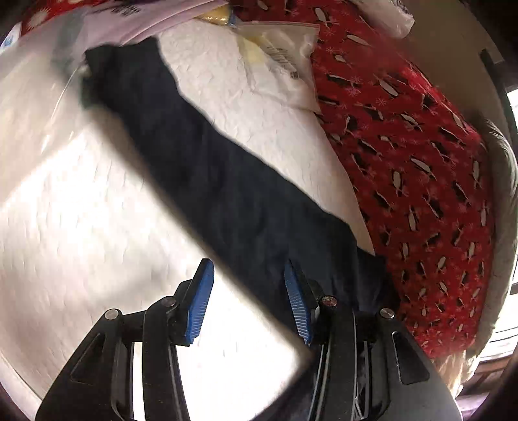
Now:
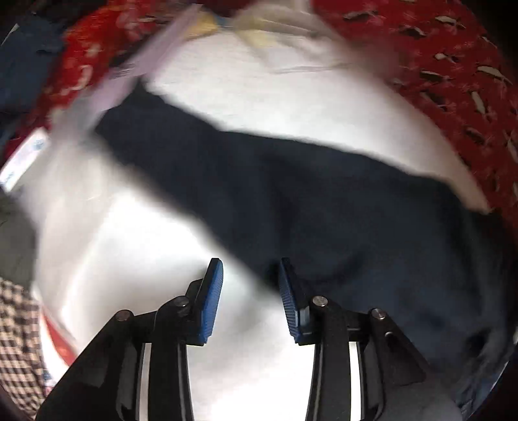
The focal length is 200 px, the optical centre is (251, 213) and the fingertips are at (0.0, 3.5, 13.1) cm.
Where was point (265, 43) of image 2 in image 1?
[257, 60]
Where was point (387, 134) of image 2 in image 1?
[313, 174]
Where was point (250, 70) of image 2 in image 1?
[235, 77]
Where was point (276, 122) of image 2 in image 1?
[241, 133]
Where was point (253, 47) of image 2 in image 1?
[244, 58]
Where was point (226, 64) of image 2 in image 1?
[218, 61]
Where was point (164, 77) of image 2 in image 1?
[160, 40]
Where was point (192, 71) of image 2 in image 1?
[187, 50]
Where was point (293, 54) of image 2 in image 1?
[272, 81]
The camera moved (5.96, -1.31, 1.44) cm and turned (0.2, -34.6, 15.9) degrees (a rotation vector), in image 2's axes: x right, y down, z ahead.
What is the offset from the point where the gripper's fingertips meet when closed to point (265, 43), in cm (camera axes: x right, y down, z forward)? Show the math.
In image 1: (257, 60)
Lens distortion: too large to triangulate
Depth ≈ 19.1 cm
Right of the camera ≈ 1.9 cm
Down from the camera ≈ -22.5 cm
From the fingertips = (right, down, depth) - fingertips = (1.9, -22.5, 19.1) - (0.0, 3.5, 13.1) = (1.9, -26.0, 6.0) cm
Between the fingers? no
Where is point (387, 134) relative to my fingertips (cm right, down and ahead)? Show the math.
In image 1: (313, 174)
Lens distortion: too large to triangulate
Depth ≈ 15.4 cm
Right of the camera ≈ 13.6 cm
Down from the camera ≈ -8.0 cm
From the fingertips = (right, down, depth) - fingertips = (13.6, -8.0, 15.4) - (0.0, 3.5, 13.1) = (13.6, -11.5, 2.3) cm
Between the fingers? no
